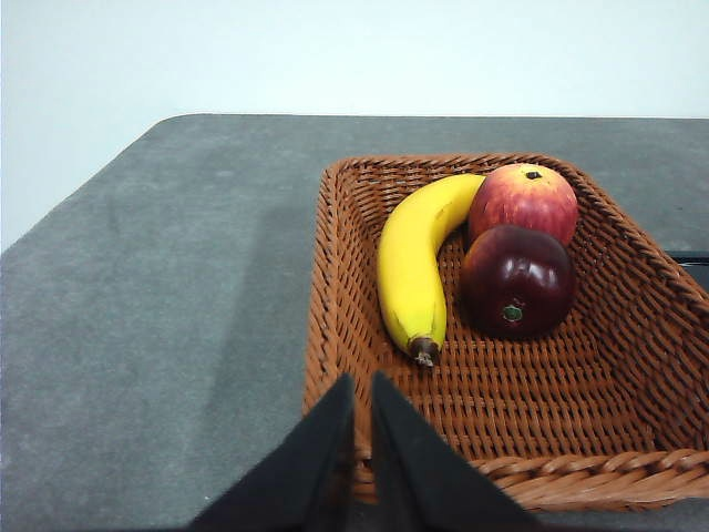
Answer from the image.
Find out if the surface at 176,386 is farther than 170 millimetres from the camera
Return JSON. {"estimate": true}
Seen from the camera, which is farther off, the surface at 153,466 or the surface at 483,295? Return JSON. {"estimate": "surface at 483,295"}
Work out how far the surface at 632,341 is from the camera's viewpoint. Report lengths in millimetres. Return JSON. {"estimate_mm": 274}
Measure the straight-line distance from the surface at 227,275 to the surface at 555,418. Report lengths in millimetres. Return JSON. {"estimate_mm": 243}
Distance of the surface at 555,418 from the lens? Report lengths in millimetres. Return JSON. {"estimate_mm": 255}
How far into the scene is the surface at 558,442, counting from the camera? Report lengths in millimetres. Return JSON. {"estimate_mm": 244}
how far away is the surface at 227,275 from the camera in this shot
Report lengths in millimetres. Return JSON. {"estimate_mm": 377}
